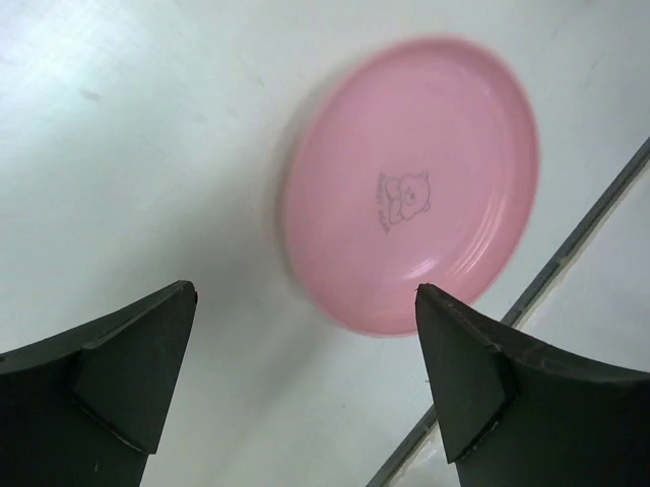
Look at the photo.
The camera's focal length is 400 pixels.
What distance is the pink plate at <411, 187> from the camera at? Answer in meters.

The pink plate at <411, 187> sits 0.287 m from the camera.

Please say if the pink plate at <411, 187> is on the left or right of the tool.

Relative to the gripper, the pink plate at <411, 187> is on the right.

